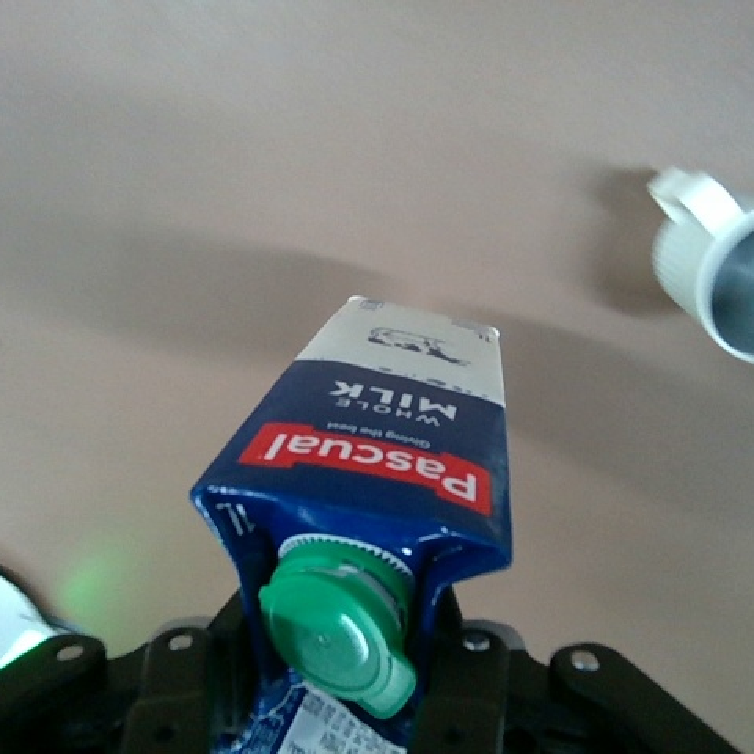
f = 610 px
### Relative to the camera, what is the 3D location of the red label? Give three values in inches along the axes x right, y down, z forward.
(-0.2, 0.6, 4.8)

